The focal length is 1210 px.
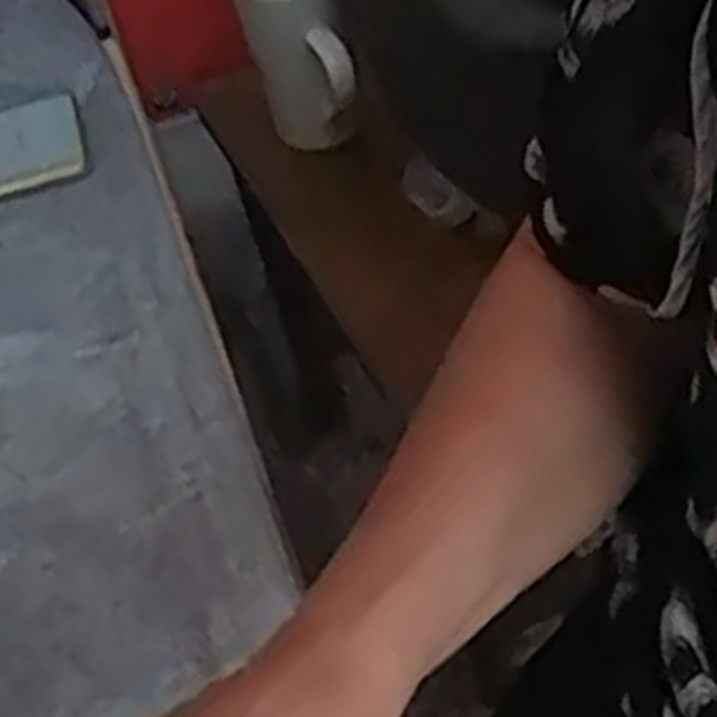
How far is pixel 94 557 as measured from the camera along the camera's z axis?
1.647ft

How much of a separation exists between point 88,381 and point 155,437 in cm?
5.0

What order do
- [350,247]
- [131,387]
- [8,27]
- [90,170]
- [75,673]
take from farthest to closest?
[350,247]
[8,27]
[90,170]
[131,387]
[75,673]

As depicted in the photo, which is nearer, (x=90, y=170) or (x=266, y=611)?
(x=266, y=611)

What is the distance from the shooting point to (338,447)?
4.388 feet

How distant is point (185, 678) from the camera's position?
460 mm

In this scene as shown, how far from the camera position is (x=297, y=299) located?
4.186 ft

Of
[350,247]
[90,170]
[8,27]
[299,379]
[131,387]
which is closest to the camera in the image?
[131,387]

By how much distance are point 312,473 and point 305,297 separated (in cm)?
19.3

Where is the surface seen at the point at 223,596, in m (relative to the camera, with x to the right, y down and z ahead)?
(-0.054, 0.095, 0.483)

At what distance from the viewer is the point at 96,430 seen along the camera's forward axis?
1.801ft

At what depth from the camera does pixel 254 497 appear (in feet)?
1.669

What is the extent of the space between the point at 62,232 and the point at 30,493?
172 mm

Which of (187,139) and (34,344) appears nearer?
(34,344)

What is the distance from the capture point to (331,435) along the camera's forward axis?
1.331 m

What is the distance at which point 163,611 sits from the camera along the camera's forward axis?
1.581 ft

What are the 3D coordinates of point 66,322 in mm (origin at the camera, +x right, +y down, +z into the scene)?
(-142, -18, 597)

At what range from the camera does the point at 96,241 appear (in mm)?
634

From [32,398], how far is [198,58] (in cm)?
98.6

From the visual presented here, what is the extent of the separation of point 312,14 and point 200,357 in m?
0.383

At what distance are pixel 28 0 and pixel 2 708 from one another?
1.664 feet

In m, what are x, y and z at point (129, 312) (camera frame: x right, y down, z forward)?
(-0.112, -0.022, 0.599)

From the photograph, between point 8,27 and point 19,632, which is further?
point 8,27
